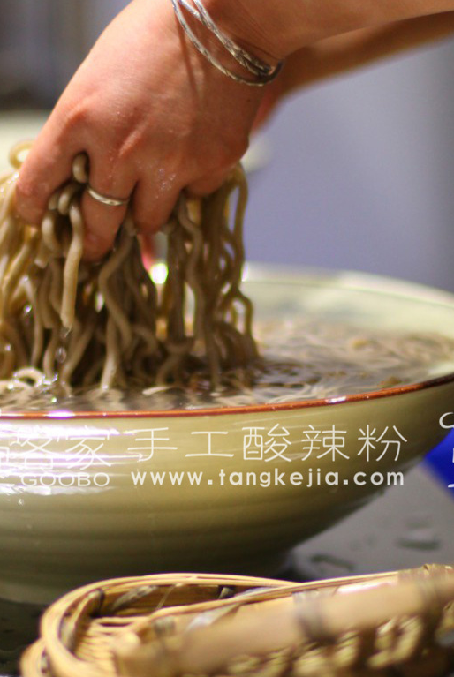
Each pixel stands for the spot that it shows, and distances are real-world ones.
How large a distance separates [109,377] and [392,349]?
9.5 inches

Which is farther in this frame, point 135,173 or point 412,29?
point 412,29

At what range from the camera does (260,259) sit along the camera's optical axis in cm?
419

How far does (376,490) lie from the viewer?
0.96 meters

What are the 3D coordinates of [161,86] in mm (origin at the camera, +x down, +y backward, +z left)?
(-164, -936, 43)

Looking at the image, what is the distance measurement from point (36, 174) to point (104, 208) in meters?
0.05

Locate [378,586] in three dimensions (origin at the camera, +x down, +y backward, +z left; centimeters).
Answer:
(12, -70, -8)

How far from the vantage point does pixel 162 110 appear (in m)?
0.95

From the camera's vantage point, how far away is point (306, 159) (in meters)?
4.27

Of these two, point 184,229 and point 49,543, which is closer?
point 49,543

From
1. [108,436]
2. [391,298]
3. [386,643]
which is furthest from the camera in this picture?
[391,298]

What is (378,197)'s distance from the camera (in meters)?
4.31

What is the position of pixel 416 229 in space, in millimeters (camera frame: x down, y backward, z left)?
(-324, -4320, -569)

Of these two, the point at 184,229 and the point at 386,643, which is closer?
the point at 386,643

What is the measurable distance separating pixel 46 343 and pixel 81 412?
174 mm

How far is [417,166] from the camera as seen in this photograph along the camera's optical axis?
4288 millimetres

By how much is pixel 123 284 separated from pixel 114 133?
15 centimetres

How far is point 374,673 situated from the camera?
0.65m

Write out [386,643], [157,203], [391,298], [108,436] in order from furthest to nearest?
1. [391,298]
2. [157,203]
3. [108,436]
4. [386,643]

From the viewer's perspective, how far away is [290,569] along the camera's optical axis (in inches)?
40.6

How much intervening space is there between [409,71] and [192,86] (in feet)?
11.2

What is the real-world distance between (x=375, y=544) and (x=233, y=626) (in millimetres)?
539

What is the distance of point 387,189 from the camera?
4.30 meters
